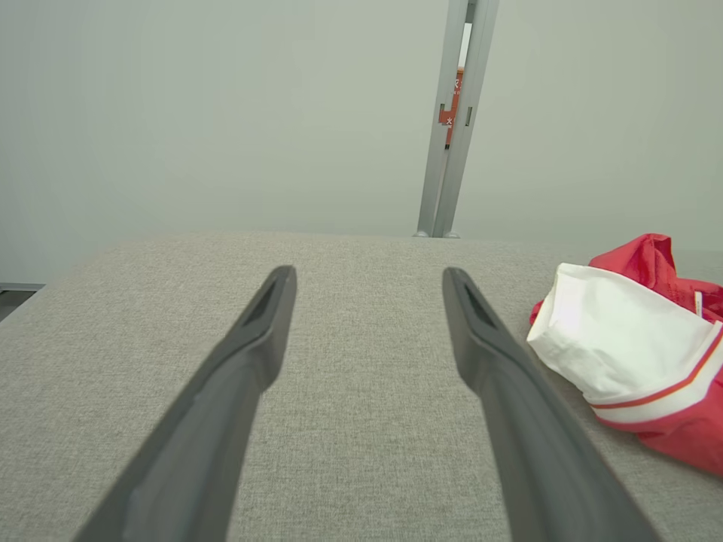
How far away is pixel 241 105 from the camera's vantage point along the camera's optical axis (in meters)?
0.65

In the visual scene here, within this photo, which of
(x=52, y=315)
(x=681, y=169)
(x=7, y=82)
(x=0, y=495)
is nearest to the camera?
(x=0, y=495)

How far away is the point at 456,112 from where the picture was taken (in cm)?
67.8

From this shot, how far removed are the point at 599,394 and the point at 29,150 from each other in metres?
0.95

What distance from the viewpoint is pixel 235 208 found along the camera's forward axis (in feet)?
2.45

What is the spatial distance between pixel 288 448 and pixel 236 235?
0.979 ft

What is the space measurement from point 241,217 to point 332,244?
0.40 metres

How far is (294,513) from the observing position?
188mm

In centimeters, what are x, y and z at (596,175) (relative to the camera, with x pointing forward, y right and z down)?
(75.0, 48.7, -19.8)

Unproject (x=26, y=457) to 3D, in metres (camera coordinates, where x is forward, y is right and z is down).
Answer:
(0.200, -0.191, 0.107)

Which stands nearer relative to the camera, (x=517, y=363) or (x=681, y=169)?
(x=517, y=363)

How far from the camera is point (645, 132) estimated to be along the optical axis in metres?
0.71

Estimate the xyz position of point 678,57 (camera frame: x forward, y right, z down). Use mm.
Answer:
(640, 584, -393)

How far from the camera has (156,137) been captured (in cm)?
66.8

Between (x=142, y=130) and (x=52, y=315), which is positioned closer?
(x=52, y=315)

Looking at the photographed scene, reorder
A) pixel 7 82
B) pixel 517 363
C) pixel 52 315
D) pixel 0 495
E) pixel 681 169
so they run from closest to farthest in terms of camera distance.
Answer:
1. pixel 517 363
2. pixel 0 495
3. pixel 52 315
4. pixel 7 82
5. pixel 681 169

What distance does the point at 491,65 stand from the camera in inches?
25.06

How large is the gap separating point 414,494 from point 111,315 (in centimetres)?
27.7

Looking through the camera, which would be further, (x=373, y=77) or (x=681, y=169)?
(x=681, y=169)

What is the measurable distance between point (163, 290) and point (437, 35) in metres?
0.59

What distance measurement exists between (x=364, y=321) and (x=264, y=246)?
0.18 m

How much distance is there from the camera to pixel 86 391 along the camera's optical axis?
24.0cm

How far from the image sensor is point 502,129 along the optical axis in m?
0.69
